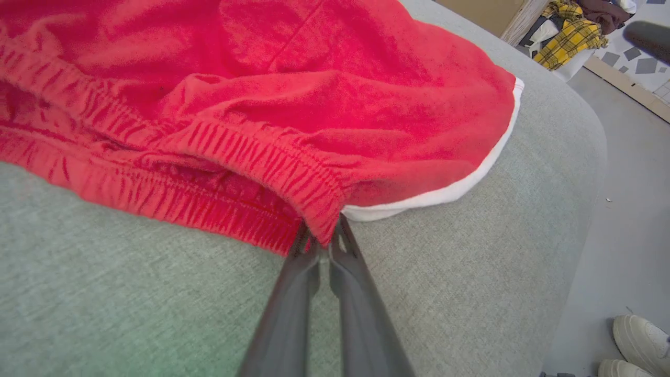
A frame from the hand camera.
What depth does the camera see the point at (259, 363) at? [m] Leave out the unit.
0.050

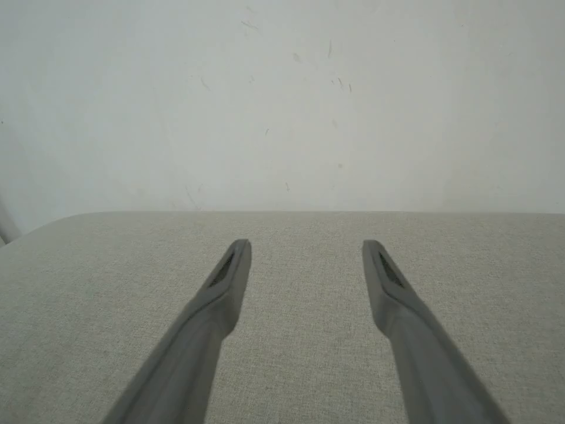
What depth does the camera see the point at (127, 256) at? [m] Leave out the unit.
0.426

